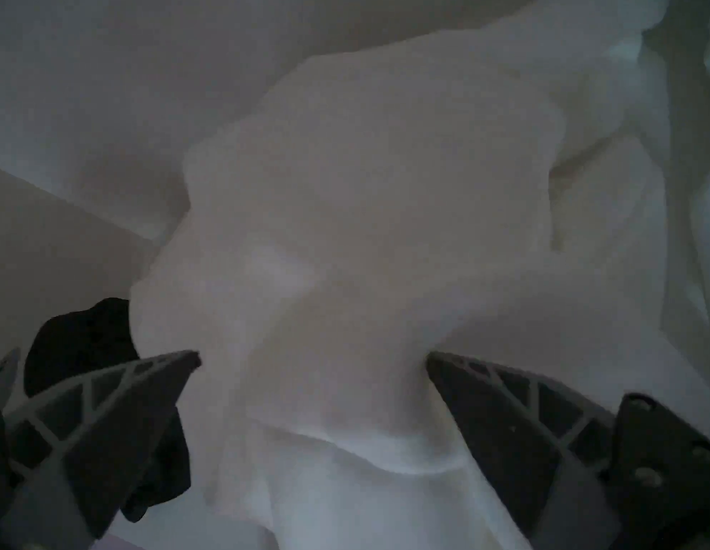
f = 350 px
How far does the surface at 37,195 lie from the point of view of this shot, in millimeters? Close to 483 mm.
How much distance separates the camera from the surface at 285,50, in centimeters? 37.1 cm from the camera.
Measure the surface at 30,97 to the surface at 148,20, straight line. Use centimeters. 21.5 cm
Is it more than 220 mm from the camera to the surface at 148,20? Yes.
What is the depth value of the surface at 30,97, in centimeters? It's 35.0 cm away.
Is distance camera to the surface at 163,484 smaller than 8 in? No.
